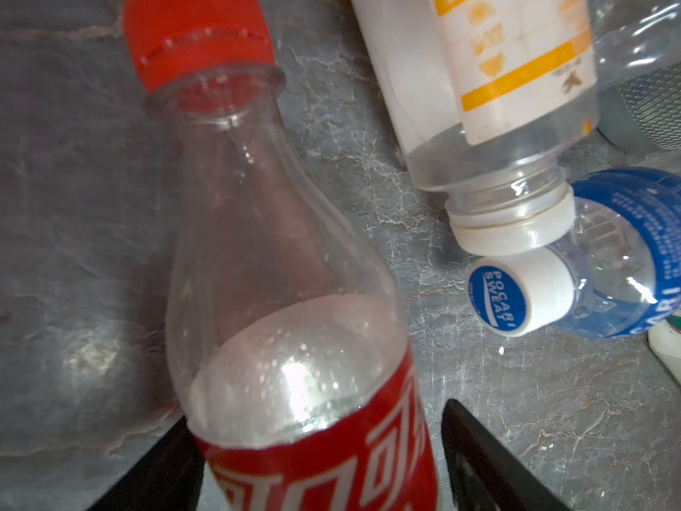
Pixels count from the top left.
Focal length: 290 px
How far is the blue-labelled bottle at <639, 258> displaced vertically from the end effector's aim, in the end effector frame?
Up by 42 mm
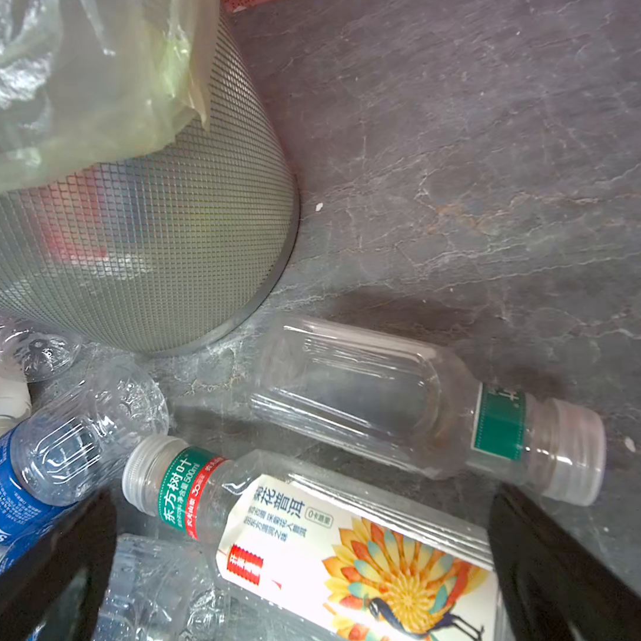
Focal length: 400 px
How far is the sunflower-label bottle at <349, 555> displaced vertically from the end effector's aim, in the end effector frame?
Down by 78 mm
